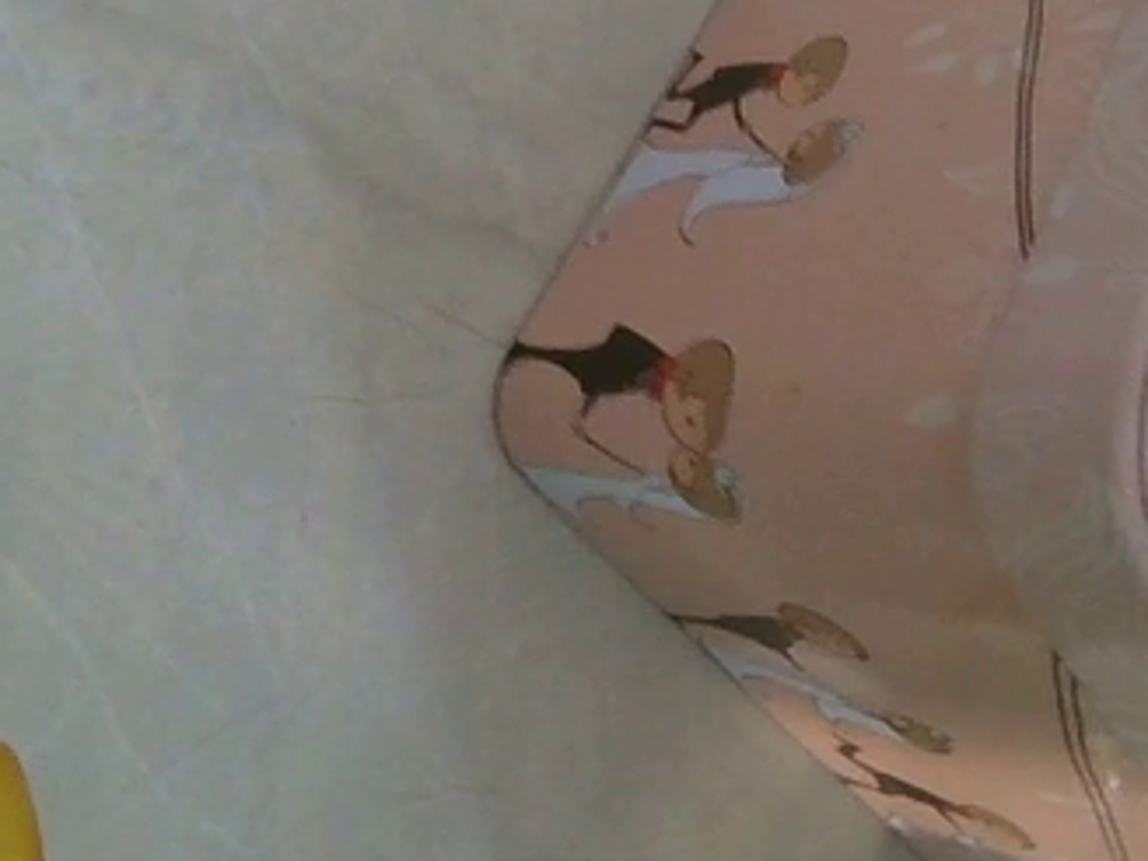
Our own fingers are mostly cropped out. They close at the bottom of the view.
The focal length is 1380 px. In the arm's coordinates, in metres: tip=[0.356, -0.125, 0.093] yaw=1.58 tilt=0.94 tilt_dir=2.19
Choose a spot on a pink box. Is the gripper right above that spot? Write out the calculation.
Pink box: at (1083, 341)
Where the gripper would land: (101, 658)
Error right in the image ≈ 0.050 m
Error up in the image ≈ 0.033 m
Image right, in the arm's axes = (cos(yaw), sin(yaw)) = (cos(1.58), sin(1.58)) = (-0.009, 1.000)
Image up, in the arm's axes = (-sin(yaw), cos(yaw)) = (-1.000, -0.009)
Move = error right · image right + error up · image up = 0.050 · (-0.009, 1.000) + 0.033 · (-1.000, -0.009) = (-0.033, 0.050) m
Goal = tip + move = (0.356, -0.125) + (-0.033, 0.050) = (0.323, -0.075) m
Distance to move = √((-0.033)² + 0.050²) = 0.060 m
Lined up (within 0.02 m)? 0.060 ≥ 0.02, so no
